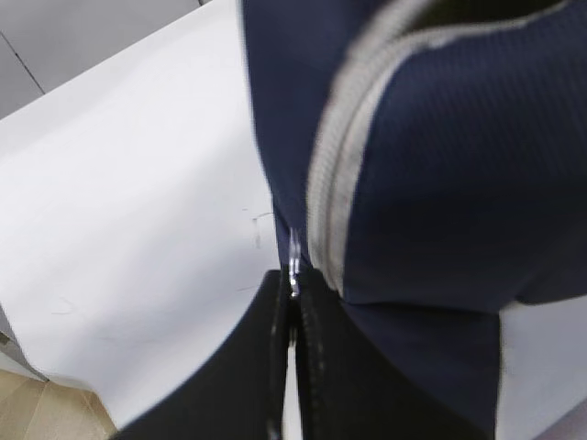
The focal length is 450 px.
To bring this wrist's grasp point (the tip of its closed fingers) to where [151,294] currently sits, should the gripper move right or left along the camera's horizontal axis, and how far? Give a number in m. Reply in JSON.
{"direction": "left", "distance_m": 0.099}

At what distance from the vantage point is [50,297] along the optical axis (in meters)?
0.340

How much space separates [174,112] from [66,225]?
0.166 metres

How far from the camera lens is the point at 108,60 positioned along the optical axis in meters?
0.642

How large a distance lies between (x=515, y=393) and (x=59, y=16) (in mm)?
1077

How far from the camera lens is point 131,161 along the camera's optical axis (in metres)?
0.442

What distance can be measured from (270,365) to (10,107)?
109.0 cm

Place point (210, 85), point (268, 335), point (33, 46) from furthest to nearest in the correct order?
point (33, 46), point (210, 85), point (268, 335)

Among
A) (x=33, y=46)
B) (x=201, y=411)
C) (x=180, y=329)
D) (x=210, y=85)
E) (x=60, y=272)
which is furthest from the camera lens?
(x=33, y=46)

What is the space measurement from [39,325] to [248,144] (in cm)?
21.7

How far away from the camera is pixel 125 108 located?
524mm

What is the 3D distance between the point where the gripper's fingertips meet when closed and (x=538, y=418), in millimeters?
153

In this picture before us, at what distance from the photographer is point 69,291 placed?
33.9 cm

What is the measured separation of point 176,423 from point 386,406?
0.092 ft

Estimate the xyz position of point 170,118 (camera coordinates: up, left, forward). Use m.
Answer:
(0.090, 0.134, 0.483)

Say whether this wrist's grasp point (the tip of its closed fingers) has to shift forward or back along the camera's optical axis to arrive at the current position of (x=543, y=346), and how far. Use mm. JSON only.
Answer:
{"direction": "forward", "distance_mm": 102}

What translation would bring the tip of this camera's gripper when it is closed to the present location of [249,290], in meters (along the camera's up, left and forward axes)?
(-0.032, 0.029, 0.174)

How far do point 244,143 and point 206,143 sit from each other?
0.042 metres

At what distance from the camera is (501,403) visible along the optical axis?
0.688 ft

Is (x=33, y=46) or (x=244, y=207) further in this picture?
(x=33, y=46)

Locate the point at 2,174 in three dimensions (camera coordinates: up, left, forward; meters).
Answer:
(0.031, 0.318, 0.492)

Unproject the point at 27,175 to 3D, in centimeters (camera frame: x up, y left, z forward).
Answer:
(2.9, 28.1, 47.5)

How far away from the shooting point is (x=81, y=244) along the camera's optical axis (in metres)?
0.375

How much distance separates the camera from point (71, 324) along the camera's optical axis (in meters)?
0.316

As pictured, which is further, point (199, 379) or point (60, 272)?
point (60, 272)

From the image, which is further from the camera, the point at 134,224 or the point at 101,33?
the point at 101,33

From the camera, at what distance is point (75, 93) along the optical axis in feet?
1.927
